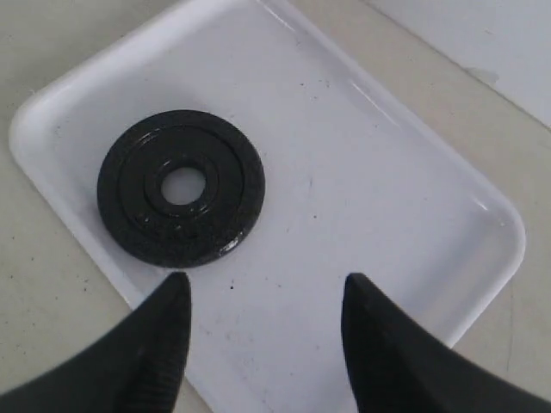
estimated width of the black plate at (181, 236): 93 mm.
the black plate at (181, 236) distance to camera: 231 mm.
